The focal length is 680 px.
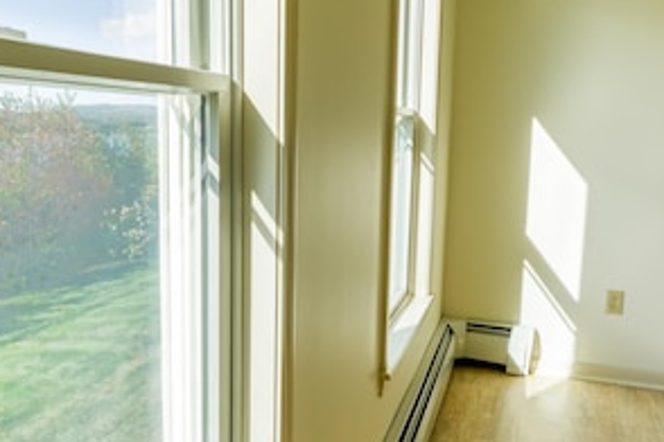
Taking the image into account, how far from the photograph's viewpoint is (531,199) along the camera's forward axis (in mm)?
3758

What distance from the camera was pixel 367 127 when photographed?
69.3 inches

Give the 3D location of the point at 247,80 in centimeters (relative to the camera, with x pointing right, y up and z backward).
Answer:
(-14, 23, -111)

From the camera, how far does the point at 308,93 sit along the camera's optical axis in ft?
4.12

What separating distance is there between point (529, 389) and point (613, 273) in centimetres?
71

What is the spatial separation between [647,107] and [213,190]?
300 centimetres

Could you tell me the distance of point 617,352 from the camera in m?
3.72

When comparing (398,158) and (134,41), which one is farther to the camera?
(398,158)

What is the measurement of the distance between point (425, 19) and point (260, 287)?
230 centimetres

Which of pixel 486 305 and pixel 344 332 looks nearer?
pixel 344 332

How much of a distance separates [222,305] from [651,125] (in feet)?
9.86

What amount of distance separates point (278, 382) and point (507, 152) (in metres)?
2.84

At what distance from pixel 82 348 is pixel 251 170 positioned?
1.42 feet

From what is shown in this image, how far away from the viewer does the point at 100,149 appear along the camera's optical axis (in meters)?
0.84

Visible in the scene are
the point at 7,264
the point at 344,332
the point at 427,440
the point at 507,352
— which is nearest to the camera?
the point at 7,264

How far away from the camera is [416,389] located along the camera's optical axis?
2.77 metres

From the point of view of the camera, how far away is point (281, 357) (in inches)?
45.5

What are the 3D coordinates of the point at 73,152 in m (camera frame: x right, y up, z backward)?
(-0.31, 0.08, -0.78)

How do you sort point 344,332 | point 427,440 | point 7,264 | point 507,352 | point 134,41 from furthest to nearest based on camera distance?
point 507,352 > point 427,440 > point 344,332 > point 134,41 > point 7,264

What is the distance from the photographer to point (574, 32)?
3.60 metres

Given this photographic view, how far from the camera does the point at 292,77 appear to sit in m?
1.14

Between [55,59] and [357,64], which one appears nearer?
[55,59]

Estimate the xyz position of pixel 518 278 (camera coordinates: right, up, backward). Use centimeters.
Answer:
(94, -31, -382)
